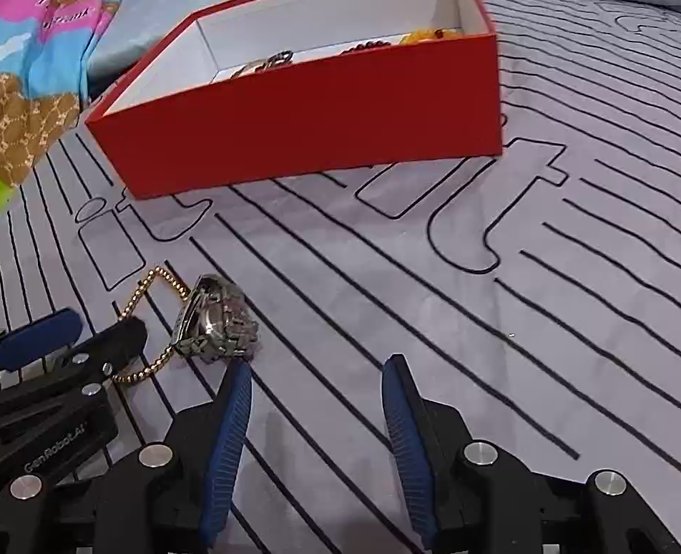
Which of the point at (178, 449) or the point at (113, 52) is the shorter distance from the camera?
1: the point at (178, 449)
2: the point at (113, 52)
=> 1: the point at (178, 449)
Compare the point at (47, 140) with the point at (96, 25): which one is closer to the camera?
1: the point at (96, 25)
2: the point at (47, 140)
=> 2: the point at (47, 140)
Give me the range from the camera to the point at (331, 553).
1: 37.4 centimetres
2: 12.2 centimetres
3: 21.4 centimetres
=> 2: 12.2 centimetres
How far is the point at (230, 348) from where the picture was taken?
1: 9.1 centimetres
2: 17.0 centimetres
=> 2: 17.0 centimetres
